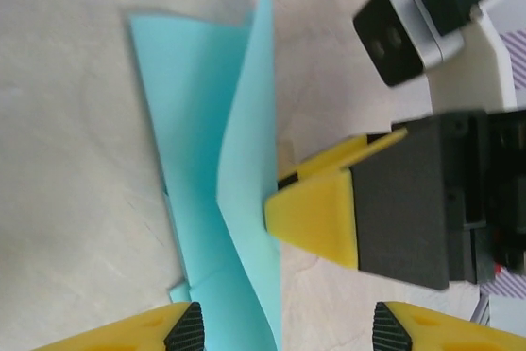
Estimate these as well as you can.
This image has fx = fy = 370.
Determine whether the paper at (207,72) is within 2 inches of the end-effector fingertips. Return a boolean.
false

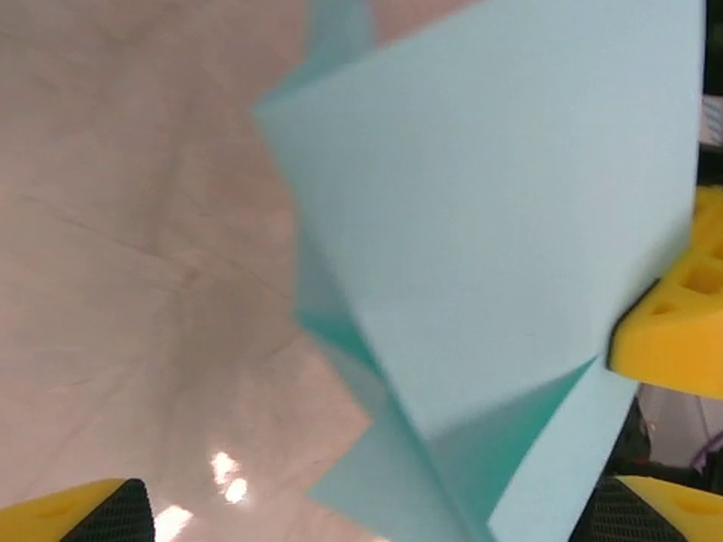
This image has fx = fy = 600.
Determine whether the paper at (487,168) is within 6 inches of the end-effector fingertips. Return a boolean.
true

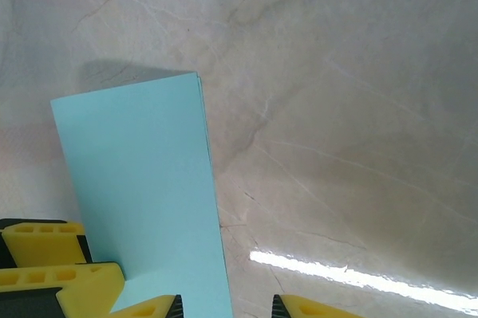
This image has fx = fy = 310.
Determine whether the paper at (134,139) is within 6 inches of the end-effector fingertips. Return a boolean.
true

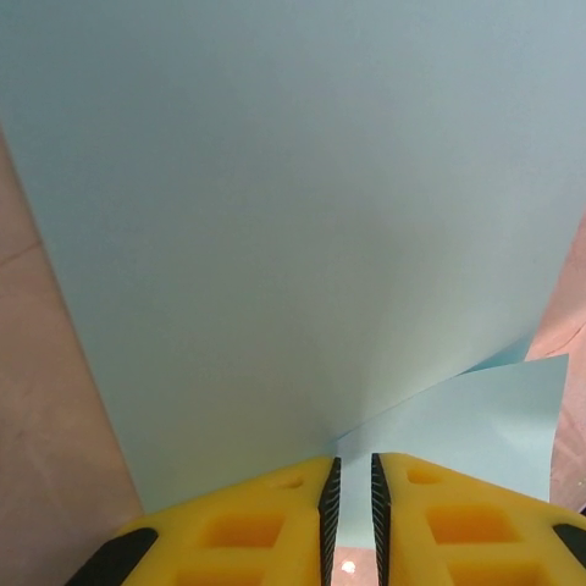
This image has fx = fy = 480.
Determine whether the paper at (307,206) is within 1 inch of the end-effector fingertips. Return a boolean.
false

